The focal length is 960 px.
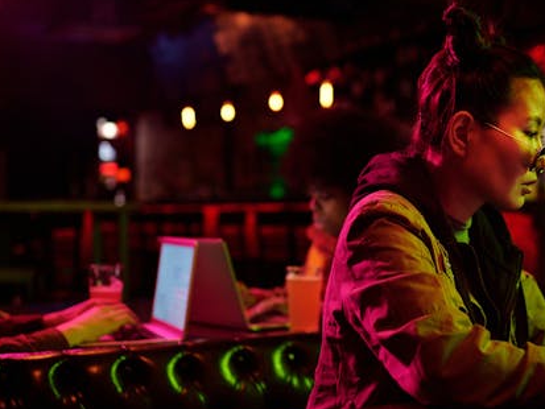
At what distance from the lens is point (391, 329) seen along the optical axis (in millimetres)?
1490

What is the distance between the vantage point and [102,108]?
1559 centimetres

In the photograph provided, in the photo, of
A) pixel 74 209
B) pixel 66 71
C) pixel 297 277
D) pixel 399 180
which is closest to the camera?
pixel 399 180

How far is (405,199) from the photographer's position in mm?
1676

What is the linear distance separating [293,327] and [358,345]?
122cm

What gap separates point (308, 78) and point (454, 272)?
1202 centimetres

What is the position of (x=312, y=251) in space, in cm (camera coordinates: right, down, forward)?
(15, 18, 363)

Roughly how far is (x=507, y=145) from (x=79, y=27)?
1144 cm

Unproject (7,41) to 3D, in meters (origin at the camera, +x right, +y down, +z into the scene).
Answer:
(-3.77, -2.33, 14.06)

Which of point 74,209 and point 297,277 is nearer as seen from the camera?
point 297,277

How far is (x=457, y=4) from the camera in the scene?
1782 mm

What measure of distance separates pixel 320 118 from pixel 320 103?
8.82 meters

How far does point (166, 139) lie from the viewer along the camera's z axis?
16.3m

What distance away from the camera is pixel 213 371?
2.15 m

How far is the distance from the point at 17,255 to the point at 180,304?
292 inches

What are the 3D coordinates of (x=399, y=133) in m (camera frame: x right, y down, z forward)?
(0.46, -0.25, 3.41)

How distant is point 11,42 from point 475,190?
13.3 metres

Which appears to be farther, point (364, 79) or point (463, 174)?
point (364, 79)

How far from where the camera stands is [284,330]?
2892mm

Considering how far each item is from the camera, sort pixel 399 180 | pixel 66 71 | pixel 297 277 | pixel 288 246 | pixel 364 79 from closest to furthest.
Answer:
pixel 399 180 < pixel 297 277 < pixel 288 246 < pixel 364 79 < pixel 66 71

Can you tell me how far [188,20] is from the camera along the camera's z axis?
1284cm

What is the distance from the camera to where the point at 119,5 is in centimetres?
1178

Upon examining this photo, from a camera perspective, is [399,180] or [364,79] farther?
[364,79]
